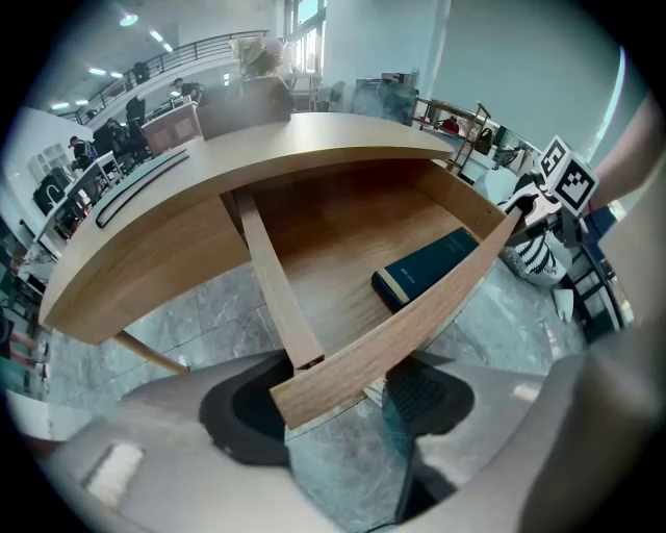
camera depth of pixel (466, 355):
411 mm
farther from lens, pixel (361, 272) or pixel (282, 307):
pixel (361, 272)
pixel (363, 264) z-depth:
177 mm
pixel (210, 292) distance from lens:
492 mm
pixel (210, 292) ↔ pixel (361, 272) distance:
602 mm
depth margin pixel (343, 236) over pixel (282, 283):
97 mm
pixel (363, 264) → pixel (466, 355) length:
561 mm
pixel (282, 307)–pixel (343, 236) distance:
139 mm
